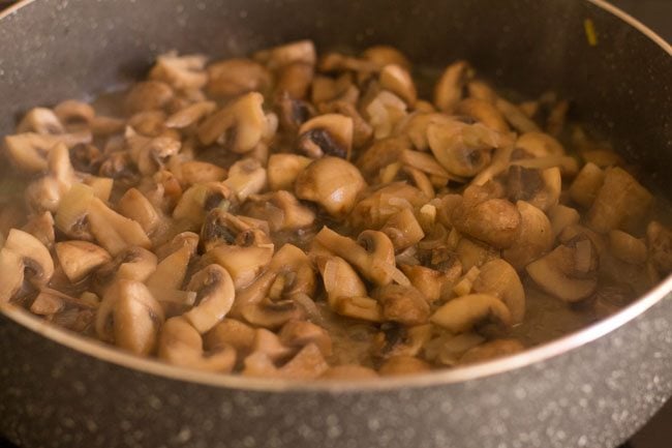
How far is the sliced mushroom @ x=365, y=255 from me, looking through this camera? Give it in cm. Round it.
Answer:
48 cm
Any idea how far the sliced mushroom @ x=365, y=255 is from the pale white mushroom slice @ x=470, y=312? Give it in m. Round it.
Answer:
0.05 m
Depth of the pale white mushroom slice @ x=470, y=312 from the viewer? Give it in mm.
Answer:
452 mm
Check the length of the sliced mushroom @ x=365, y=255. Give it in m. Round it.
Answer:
0.04 m
